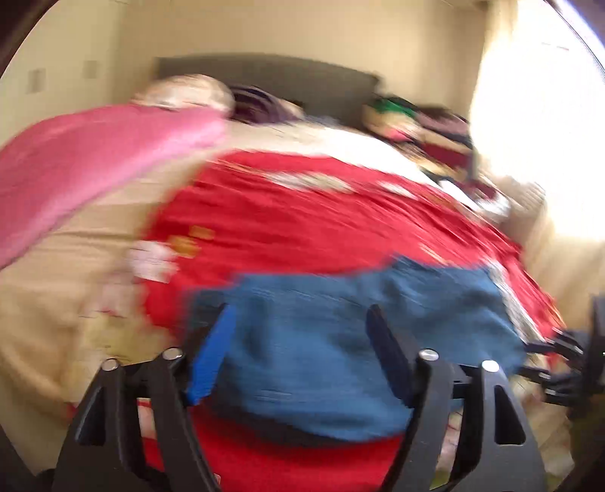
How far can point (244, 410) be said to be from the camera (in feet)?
0.430

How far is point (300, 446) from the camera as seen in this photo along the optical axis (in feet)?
0.434

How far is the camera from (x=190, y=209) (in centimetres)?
33.6

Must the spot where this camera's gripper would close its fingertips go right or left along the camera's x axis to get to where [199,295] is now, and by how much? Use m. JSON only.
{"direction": "left", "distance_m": 0.084}

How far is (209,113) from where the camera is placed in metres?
0.778

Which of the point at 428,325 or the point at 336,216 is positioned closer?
the point at 428,325

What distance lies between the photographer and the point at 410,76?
176.5 centimetres

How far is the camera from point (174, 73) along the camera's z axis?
4.738ft

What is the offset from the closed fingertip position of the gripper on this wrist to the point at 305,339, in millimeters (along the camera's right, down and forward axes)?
(4, 44, 61)

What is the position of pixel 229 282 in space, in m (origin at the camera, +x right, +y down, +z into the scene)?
(-0.083, 0.038, 0.259)

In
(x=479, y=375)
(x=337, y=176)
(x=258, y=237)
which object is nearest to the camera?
(x=479, y=375)

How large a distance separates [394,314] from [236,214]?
269mm

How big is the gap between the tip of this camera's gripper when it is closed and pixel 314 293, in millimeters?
112

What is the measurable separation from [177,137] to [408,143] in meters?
1.621

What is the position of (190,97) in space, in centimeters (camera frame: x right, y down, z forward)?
(-54.7, -75.0, 87.8)

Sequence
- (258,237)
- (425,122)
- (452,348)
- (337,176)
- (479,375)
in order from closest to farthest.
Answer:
(479,375)
(452,348)
(258,237)
(337,176)
(425,122)

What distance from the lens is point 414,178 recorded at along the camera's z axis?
2.752 feet

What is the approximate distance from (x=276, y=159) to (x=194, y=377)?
0.666 metres

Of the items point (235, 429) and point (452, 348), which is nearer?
point (235, 429)

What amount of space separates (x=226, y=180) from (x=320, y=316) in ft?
1.222

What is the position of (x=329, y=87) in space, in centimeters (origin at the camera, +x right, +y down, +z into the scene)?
(25.1, -144.0, 170.2)

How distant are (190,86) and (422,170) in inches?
66.55

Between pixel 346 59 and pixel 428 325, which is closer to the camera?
pixel 428 325

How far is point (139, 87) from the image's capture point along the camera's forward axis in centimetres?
149.9

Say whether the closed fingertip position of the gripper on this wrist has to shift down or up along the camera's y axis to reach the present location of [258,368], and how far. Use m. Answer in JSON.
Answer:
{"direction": "down", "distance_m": 0.050}

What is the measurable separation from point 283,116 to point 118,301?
5.177ft

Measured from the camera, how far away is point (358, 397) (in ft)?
0.555
